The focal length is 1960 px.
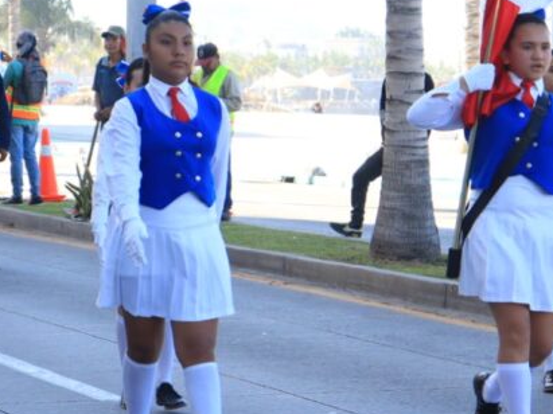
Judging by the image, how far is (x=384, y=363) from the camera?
38.6 ft

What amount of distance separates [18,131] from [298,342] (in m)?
11.5

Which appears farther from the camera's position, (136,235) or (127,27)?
(127,27)

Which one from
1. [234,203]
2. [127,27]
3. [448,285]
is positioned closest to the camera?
[448,285]

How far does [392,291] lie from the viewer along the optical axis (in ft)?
50.6

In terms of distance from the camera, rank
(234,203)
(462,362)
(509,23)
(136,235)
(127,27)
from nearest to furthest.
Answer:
(136,235) < (509,23) < (462,362) < (127,27) < (234,203)

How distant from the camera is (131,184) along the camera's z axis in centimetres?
772

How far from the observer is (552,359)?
10745 mm

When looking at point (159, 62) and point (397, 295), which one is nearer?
point (159, 62)

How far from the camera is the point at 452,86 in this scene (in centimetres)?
865

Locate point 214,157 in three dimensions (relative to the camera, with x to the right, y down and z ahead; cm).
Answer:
(-26, -20, 812)

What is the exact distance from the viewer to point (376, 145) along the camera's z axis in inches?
2033

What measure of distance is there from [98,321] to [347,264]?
3.31 metres

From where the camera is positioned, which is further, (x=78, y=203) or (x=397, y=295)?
(x=78, y=203)

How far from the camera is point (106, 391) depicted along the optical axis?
34.3 feet

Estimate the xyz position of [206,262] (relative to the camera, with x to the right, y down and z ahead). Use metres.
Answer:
(-0.28, 0.22, 7.83)

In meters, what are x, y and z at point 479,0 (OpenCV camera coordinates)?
(5.19, -5.28, 50.19)

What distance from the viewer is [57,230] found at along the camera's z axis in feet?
70.4

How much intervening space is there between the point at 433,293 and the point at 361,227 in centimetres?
549

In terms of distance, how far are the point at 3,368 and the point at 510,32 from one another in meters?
4.00

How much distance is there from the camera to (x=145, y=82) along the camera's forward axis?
8.07m

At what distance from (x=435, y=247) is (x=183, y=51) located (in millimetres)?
8994

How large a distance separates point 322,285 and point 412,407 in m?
6.22
